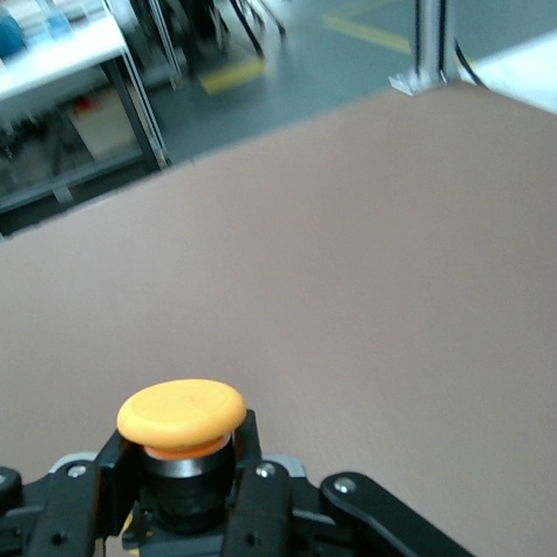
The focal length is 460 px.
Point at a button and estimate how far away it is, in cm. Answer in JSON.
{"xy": [182, 435], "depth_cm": 11.7}
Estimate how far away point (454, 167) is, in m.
0.441
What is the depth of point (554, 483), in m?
0.230
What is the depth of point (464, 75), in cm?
56.1
